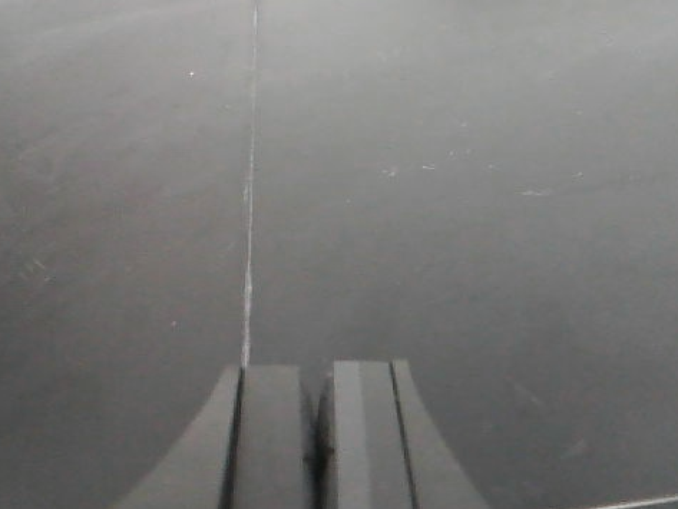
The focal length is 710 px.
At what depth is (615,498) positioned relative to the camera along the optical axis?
23.3cm

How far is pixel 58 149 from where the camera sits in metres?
0.488

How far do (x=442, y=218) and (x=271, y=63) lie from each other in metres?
0.248

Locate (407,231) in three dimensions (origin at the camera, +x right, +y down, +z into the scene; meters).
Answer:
(0.034, -0.011, 0.354)

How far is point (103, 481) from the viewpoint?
269 millimetres

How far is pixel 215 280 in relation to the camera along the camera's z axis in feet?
1.146

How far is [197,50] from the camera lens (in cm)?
58.7

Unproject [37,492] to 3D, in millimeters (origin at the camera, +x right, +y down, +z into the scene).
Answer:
(-114, 90, 269)

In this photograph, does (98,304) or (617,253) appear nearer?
(617,253)

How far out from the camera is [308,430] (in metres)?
0.099

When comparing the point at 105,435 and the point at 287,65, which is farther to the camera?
the point at 287,65

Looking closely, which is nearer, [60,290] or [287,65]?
[60,290]

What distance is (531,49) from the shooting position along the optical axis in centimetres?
48.5

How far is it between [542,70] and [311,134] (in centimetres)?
15.4

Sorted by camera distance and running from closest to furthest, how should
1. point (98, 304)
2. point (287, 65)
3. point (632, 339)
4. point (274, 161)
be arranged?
point (632, 339)
point (98, 304)
point (274, 161)
point (287, 65)

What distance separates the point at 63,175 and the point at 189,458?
0.410 meters

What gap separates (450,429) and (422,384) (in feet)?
0.075

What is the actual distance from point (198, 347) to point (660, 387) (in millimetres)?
186

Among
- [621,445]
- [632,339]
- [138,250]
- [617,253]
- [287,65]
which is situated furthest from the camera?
[287,65]

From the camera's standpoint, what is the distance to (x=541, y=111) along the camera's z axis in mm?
420

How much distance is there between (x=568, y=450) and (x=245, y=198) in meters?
0.226

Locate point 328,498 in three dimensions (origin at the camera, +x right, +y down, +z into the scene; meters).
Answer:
(-0.001, 0.029, 0.087)

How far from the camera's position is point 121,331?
33.1 centimetres
